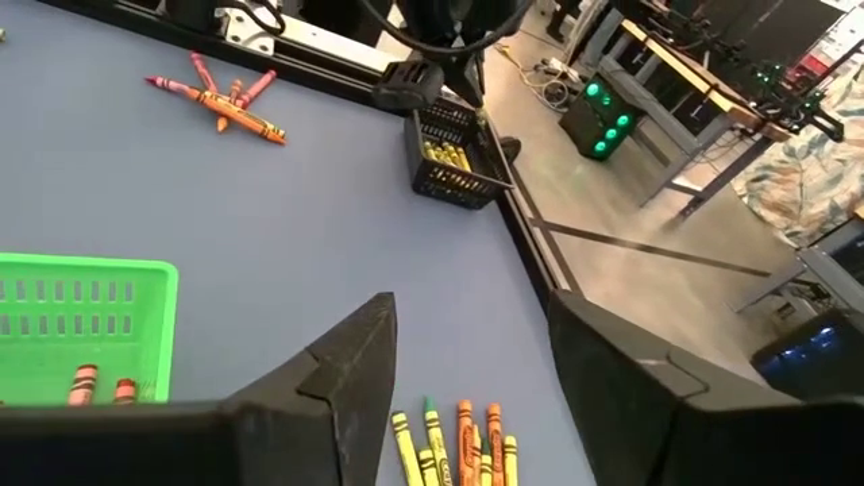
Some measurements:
How far must the end effector travel sideways and vertically to aim directly at the orange crayon at x=493, y=412, in inches? You'd go 1.4 inches to the right and 6.8 inches down.
How far must the end effector travel sideways and vertically to aim directly at the yellow-green crayon at x=427, y=461, in inches? You'd go 0.5 inches to the left and 6.6 inches down.
If the end effector travels 5 inches straight along where it's pointed, does it stop short of the orange crayon at x=493, y=412? yes
